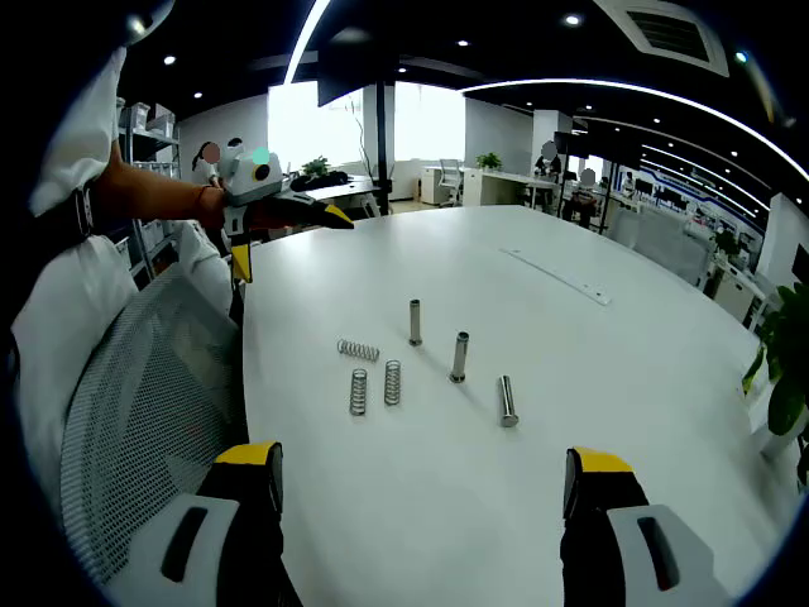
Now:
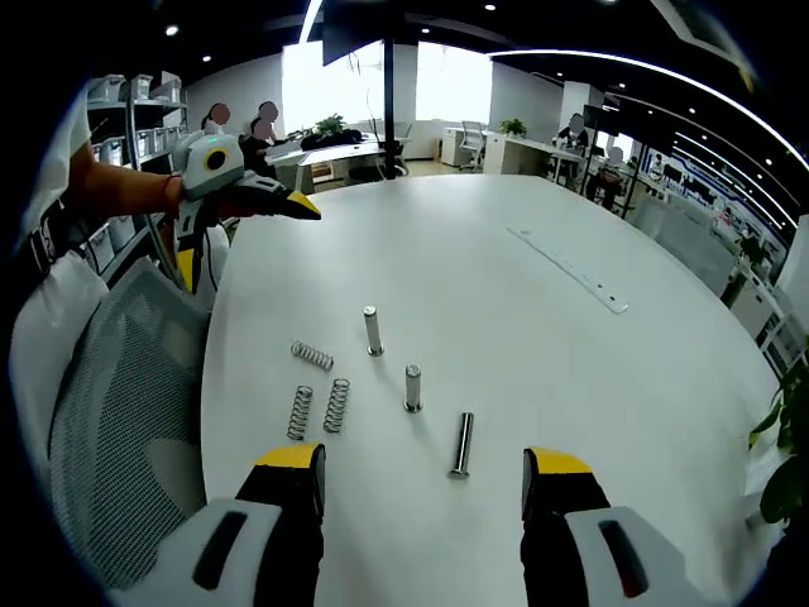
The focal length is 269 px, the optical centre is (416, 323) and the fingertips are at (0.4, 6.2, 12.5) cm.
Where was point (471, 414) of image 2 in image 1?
[508, 377]
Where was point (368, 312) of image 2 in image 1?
[414, 299]
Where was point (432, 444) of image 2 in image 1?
[479, 406]
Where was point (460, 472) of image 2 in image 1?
[511, 416]
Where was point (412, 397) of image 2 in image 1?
[458, 367]
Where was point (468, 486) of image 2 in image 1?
[518, 432]
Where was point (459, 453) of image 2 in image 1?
[505, 403]
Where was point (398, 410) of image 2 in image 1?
[445, 382]
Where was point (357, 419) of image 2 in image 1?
[409, 393]
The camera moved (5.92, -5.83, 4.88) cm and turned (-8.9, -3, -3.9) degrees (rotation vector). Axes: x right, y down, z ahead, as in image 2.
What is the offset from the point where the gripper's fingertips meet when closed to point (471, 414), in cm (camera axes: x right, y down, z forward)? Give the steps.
In image 1: (508, 377)
Lens distortion: small
Without the rotation = (508, 377) rotated by (8.9, 3, 3.9) degrees = (519, 342)
Shift in y = 342 - 414 = -72 px
Pixels from centre = 342 - 323 = 19 px
Depth = (focal length × move down - pixels from centre × move ahead) / shift = (269 × (-5.83) - 19 × 4.88) / (-72) = (-1568.27 - 92.72) / (-72) = -1660.99 / (-72) = 23.1 cm
Right of the camera ≈ 5.0 cm
Down from the camera ≈ 8.3 cm
From the fingertips = (right, down, depth) - fingertips = (5.0, 8.3, 23.1) - (0.4, 6.2, 12.5) = (4.6, 2.1, 10.6) cm
Is that point where the fingertips would close? no
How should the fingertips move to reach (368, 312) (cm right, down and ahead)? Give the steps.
In image 1: (414, 299)
Lens distortion: small
Without the rotation = (414, 299) rotated by (8.9, 3, 3.9) degrees = (431, 256)
Shift in x = 431 - 368 = 63 px
Pixels from centre = 431 - 416 = 15 px
Depth = (focal length × move right - pixels from centre × move ahead) / shift = (269 × 5.92 - 15 × 4.88) / 63 = (1592.48 - 73.2) / 63 = 1519.28 / 63 = 24.1 cm
Right of the camera = (x - centre x) × depth / focal length = (368 - 416) × 24.1 / 269 = -4.3 cm
Down from the camera = (y - centre y) × depth / focal length = (312 - 323) × 24.1 / 269 = -1.0 cm
From the fingertips = (right, down, depth) - fingertips = (-4.3, -1.0, 24.1) - (0.4, 6.2, 12.5) = (-4.7, -7.2, 11.6) cm
Is that point where the fingertips would close? no
